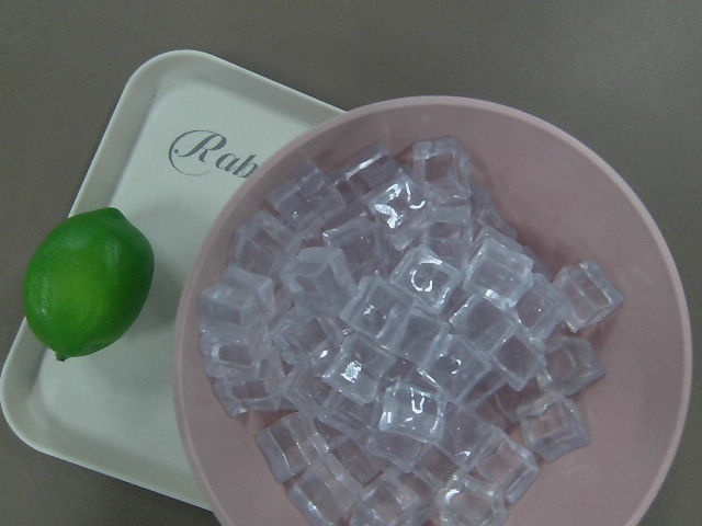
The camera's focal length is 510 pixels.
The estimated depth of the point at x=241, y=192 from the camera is 16.7 cm.
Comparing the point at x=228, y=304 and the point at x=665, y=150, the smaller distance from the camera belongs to the point at x=228, y=304.
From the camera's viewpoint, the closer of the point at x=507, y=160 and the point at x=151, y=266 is the point at x=507, y=160.
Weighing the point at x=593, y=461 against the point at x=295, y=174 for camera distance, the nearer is the point at x=295, y=174.
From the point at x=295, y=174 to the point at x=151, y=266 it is 10.5 cm.
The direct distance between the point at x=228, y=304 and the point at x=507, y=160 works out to 11.6 cm.
